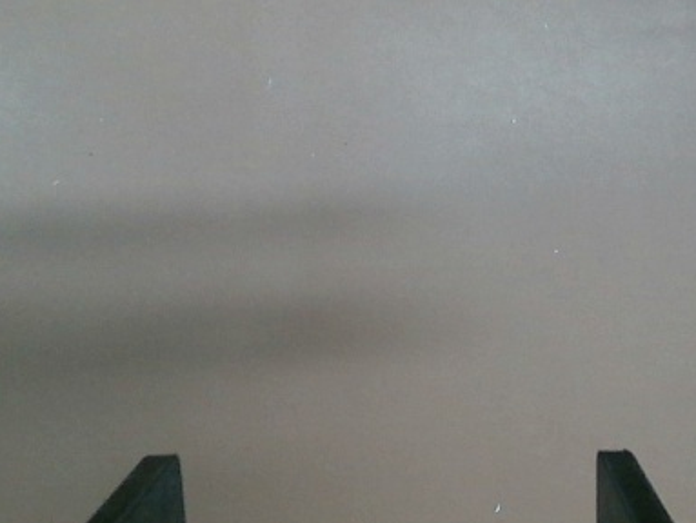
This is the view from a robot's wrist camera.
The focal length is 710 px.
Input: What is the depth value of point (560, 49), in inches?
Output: 20.8
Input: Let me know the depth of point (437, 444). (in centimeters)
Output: 59.8
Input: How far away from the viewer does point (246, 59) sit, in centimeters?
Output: 55.3
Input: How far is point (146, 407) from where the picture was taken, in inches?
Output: 24.2
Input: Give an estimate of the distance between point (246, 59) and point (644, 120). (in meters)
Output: 0.319
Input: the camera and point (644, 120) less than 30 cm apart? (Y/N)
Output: N.
